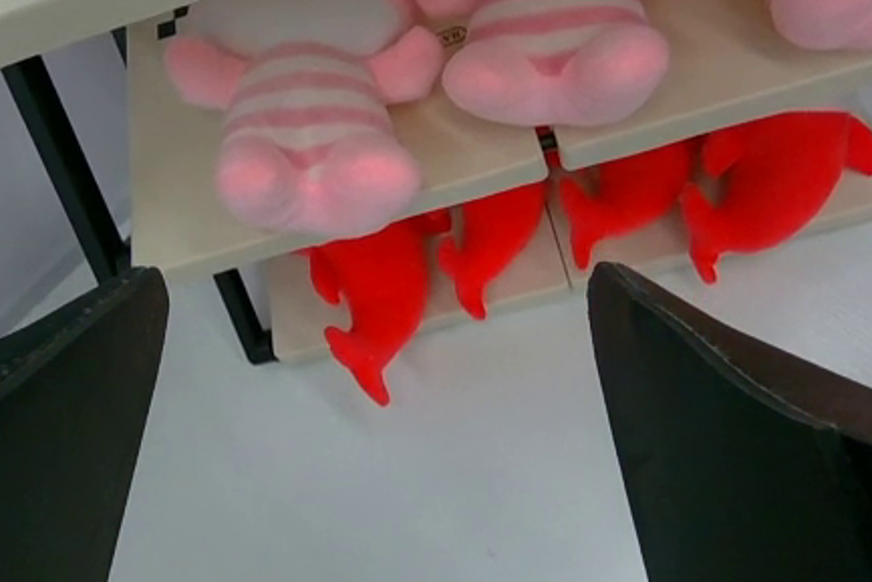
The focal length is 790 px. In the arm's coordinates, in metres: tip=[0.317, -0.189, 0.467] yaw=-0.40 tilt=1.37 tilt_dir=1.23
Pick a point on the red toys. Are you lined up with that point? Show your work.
Red toys: at (379, 284)
Going straight down, the gripper lands at: (576, 515)
Error right in the image ≈ -0.111 m
Error up in the image ≈ 0.144 m
Image right, in the arm's axes = (cos(yaw), sin(yaw)) = (cos(-0.40), sin(-0.40)) = (0.921, -0.389)
Image up, in the arm's axes = (-sin(yaw), cos(yaw)) = (0.389, 0.921)
Move = error right × image right + error up × image up = -0.111 × (0.921, -0.389) + 0.144 × (0.389, 0.921) = (-0.046, 0.176) m
New position = tip + move = (0.317, -0.189) + (-0.046, 0.176) = (0.271, -0.013) m
Distance to move = √((-0.046)² + 0.176²) = 0.182 m
Lined up (within 0.02 m)? 0.182 ≥ 0.02, so no
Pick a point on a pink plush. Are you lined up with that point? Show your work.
Pink plush: at (309, 111)
Going straight down, the gripper lands at: (576, 515)
Error right in the image ≈ -0.078 m
Error up in the image ≈ 0.146 m
Image right, in the arm's axes = (cos(yaw), sin(yaw)) = (cos(-0.40), sin(-0.40)) = (0.921, -0.389)
Image up, in the arm's axes = (-sin(yaw), cos(yaw)) = (0.389, 0.921)
Move = error right × image right + error up × image up = -0.078 × (0.921, -0.389) + 0.146 × (0.389, 0.921) = (-0.015, 0.165) m
New position = tip + move = (0.317, -0.189) + (-0.015, 0.165) = (0.302, -0.024) m
Distance to move = √((-0.015)² + 0.165²) = 0.166 m
Lined up (within 0.02 m)? 0.166 ≥ 0.02, so no
